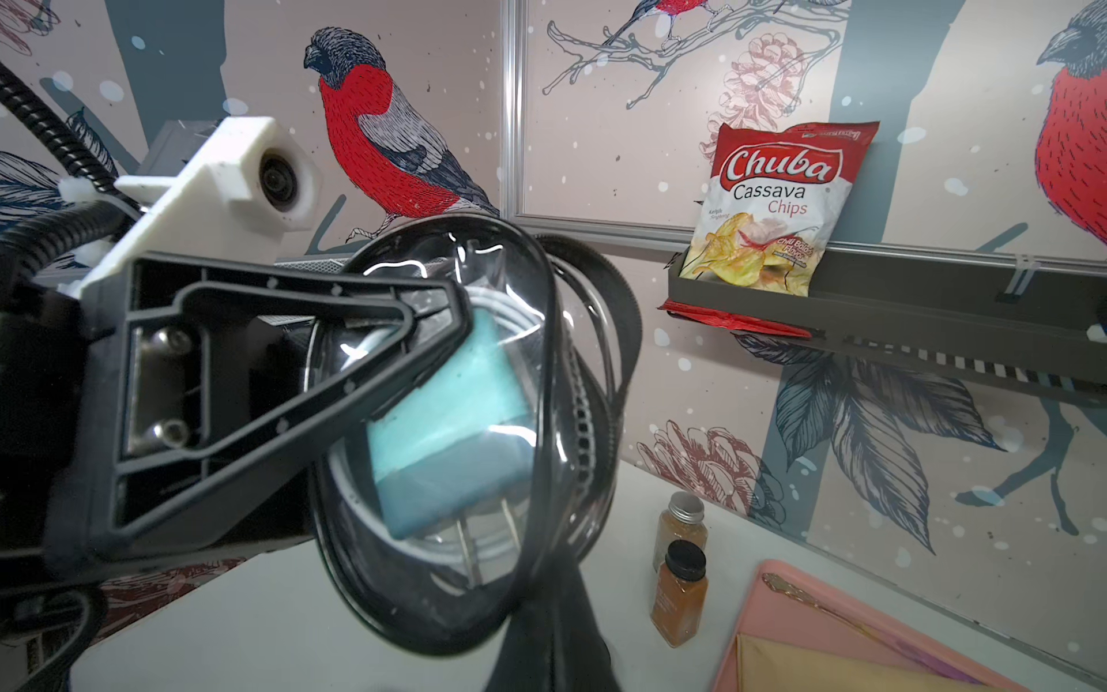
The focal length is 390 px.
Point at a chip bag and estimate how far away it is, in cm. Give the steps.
Pixel: (782, 176)
Edge pixels: (755, 288), (800, 124)
Span in the image = √((800 - 755)² + (288 - 124)²) = 170 px
Actual span ≈ 21.9 cm
Depth = focal length · actual span / span in the image = 390 · 21.9 / 170 = 50.2 cm
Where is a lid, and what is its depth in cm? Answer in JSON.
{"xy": [686, 560], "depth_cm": 43.5}
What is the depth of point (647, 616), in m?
0.487
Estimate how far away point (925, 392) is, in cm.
51.4
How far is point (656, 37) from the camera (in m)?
0.618
